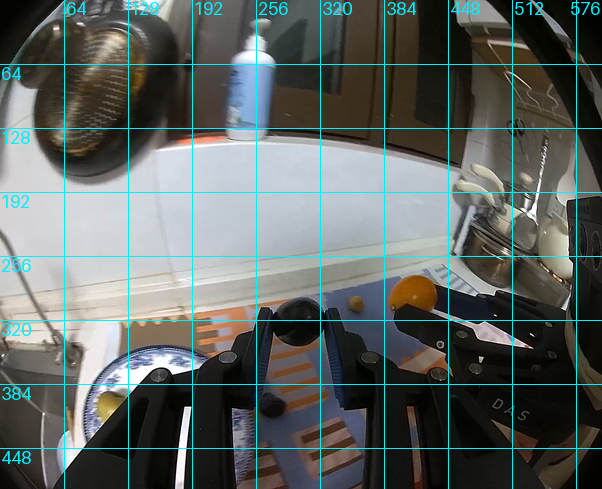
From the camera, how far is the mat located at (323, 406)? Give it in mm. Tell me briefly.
Approximately 229 mm.

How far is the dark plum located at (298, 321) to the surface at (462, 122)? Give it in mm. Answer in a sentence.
I'd say 729 mm.

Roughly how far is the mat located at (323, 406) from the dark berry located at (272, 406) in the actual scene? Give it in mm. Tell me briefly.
~63 mm

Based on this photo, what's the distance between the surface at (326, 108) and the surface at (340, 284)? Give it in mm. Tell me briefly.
Roughly 326 mm.

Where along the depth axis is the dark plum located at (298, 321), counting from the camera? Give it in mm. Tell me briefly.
Somewhere near 109 mm.

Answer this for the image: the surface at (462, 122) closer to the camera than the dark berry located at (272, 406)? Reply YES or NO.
NO.

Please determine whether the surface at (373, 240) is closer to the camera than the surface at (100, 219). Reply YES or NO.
NO.

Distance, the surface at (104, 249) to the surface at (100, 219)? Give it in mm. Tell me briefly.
Straight line: 48 mm.

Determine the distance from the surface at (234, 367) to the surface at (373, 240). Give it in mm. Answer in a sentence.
It's about 424 mm.

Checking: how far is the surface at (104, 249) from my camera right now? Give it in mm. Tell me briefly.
254 mm, roughly.

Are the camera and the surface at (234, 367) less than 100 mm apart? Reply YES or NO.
YES.

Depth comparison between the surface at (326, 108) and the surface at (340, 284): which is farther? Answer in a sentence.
I'd go with the surface at (340, 284).

